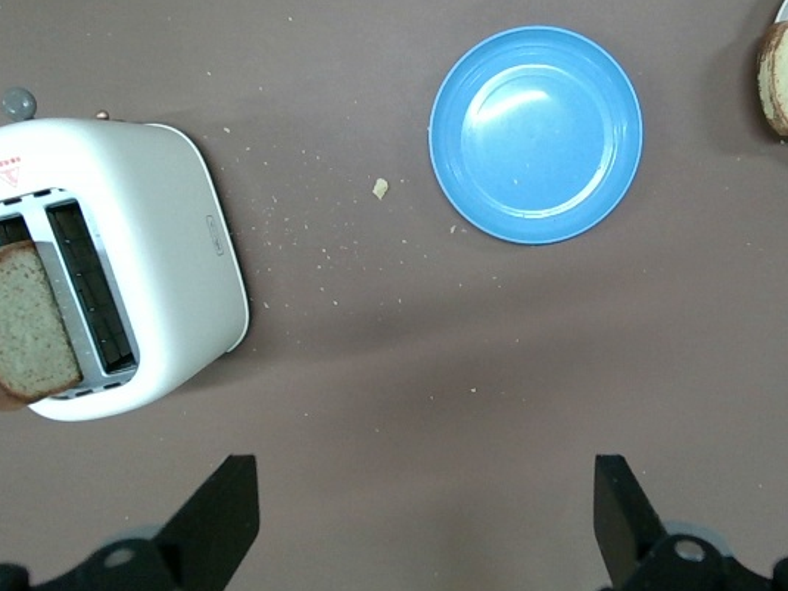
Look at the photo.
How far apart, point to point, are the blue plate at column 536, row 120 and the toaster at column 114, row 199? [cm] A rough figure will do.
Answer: The distance is about 36cm.
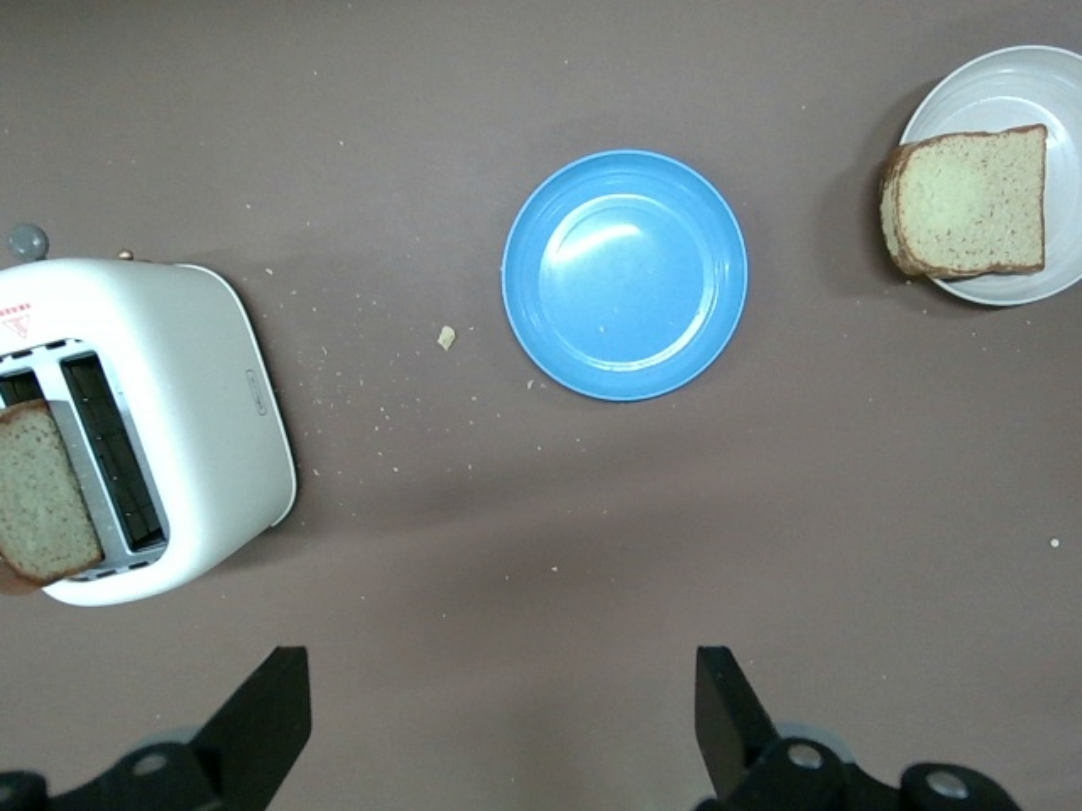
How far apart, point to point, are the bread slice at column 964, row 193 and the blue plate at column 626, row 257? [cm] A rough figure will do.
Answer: The distance is about 27cm.
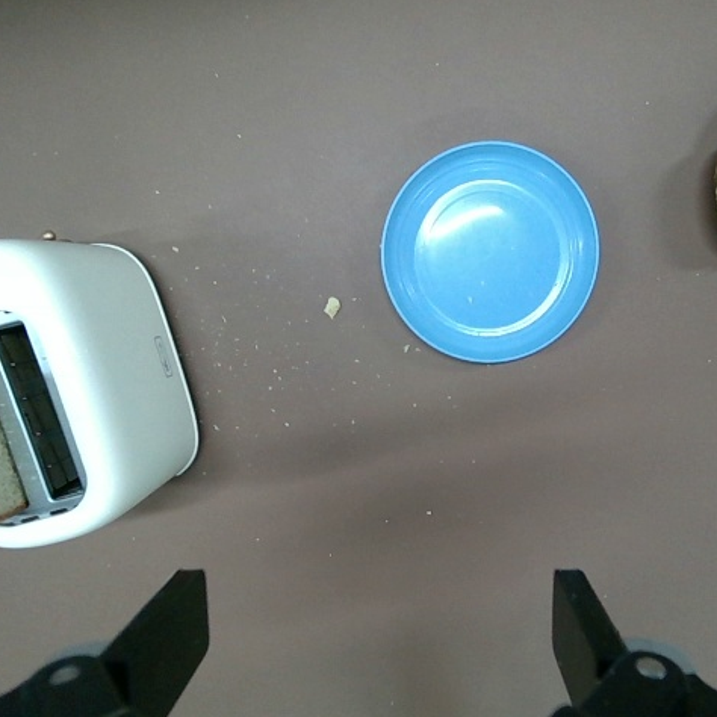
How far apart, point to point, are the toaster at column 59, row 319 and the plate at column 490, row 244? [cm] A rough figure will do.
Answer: The distance is about 35cm.
